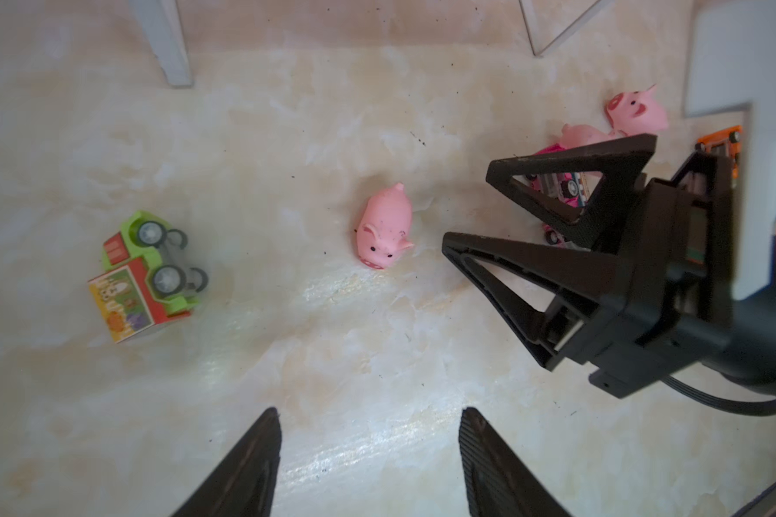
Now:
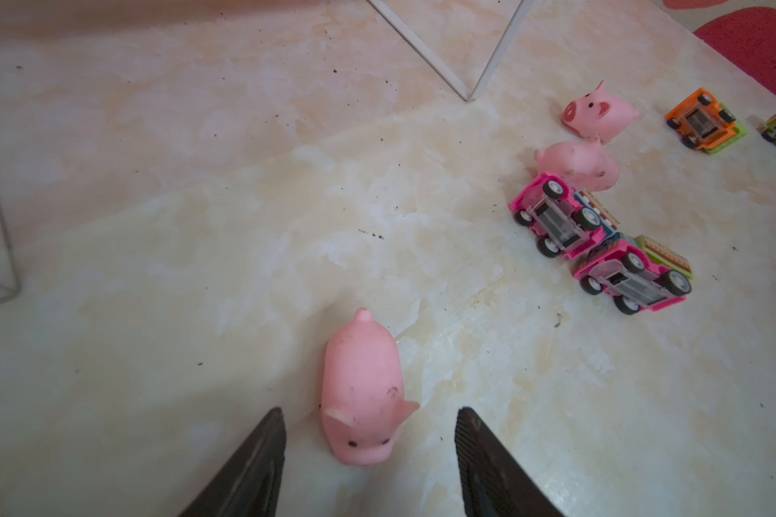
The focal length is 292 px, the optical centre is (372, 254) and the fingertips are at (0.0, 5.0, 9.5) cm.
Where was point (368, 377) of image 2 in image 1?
[392, 220]
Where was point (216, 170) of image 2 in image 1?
[323, 42]
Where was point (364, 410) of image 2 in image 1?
[385, 234]
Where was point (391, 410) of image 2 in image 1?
[398, 241]
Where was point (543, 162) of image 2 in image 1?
[566, 136]
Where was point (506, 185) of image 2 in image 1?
[530, 142]
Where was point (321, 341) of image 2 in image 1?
[365, 195]
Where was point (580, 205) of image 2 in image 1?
[571, 177]
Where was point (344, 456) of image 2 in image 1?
[364, 255]
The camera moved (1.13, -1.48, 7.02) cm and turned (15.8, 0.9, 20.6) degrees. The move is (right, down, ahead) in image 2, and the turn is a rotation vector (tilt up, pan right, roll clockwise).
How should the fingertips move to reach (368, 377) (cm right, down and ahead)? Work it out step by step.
Match in image 1: (392, 220)
Lens distortion: small, but non-square pixels can throw off triangulation
Estimated depth ≈ 10.1 cm
Right of the camera ≈ -0.2 cm
Down from the camera ≈ 4.0 cm
From the fingertips = (right, down, depth) − fingertips = (-0.2, 4.0, 10.1) − (0.0, 5.0, 9.5) = (-0.2, -1.0, 0.6) cm
Between the fingers? maybe
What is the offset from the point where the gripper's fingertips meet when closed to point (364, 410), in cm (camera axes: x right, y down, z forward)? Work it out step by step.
Match in image 1: (385, 234)
Lens distortion: small, but non-square pixels can throw off triangulation
Estimated depth ≈ 9.7 cm
Right of the camera ≈ -0.3 cm
Down from the camera ≈ 4.9 cm
From the fingertips = (right, down, depth) − fingertips = (-0.3, 4.9, 9.7) − (0.0, 5.0, 9.5) = (-0.3, -0.1, 0.2) cm
Between the fingers? yes
